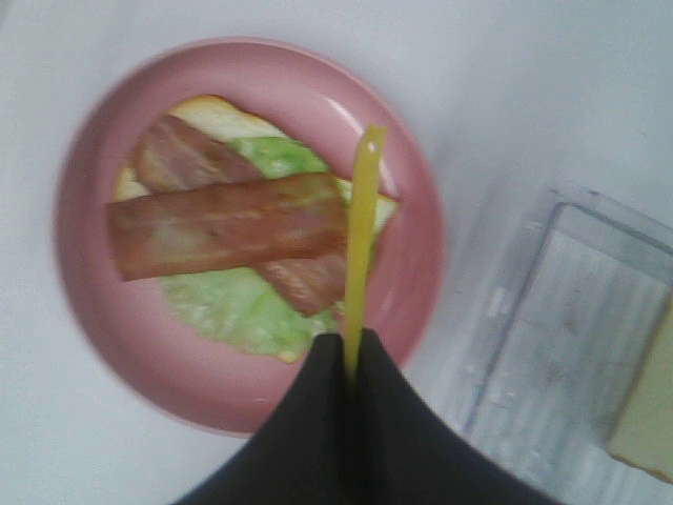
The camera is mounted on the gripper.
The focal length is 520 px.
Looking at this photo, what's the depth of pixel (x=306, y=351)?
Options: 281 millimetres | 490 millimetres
281 millimetres
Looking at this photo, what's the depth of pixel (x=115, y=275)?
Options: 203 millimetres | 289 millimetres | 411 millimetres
289 millimetres
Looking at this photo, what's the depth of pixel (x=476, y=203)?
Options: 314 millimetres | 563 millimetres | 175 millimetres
314 millimetres
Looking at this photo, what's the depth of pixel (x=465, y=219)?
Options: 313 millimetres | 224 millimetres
313 millimetres
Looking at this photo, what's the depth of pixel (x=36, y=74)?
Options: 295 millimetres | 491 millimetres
295 millimetres
